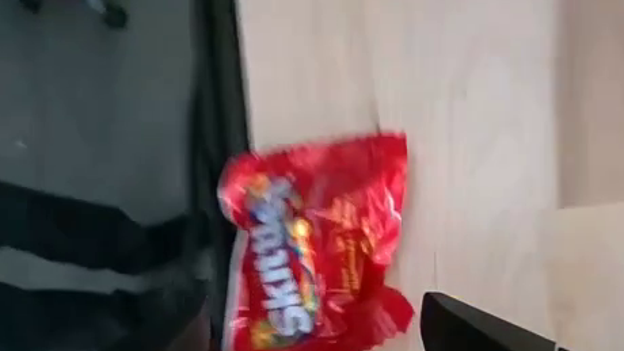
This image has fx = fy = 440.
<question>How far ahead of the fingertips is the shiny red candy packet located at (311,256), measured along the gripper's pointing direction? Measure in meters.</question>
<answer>Counting only the direction the gripper points, the shiny red candy packet located at (311,256) is ahead of the jaw tips by 0.042 meters.</answer>
